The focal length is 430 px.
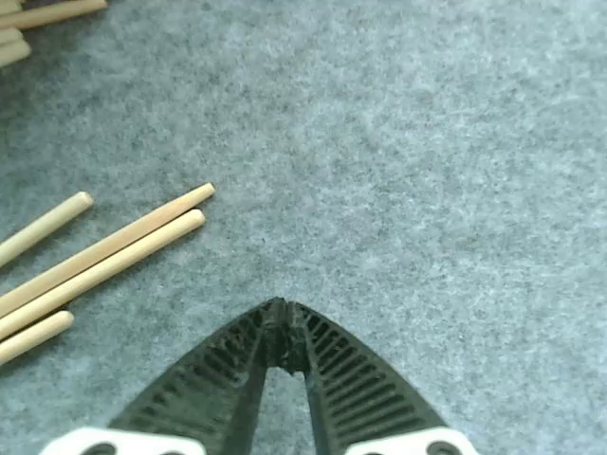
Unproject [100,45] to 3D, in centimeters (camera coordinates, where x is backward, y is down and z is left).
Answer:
(-15.4, -6.5, 7.7)

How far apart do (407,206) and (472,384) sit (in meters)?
0.060

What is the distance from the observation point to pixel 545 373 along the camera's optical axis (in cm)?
13.4

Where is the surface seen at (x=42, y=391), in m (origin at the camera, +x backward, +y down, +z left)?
(-0.134, 0.052, 0.085)

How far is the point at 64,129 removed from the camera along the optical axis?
0.487 ft

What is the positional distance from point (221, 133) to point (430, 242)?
0.262 feet

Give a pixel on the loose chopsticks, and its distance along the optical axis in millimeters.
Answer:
[122, 243], 138 millimeters

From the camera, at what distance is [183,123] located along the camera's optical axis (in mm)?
149

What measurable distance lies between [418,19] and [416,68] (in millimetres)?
19

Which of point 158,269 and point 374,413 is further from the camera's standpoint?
point 158,269

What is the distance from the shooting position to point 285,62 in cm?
15.2

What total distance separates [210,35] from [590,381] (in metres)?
0.172

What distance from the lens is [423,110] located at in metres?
0.148

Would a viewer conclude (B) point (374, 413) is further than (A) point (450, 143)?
No

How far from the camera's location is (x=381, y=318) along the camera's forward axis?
0.451ft

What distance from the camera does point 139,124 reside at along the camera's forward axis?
149 millimetres

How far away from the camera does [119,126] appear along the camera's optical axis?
14.9cm
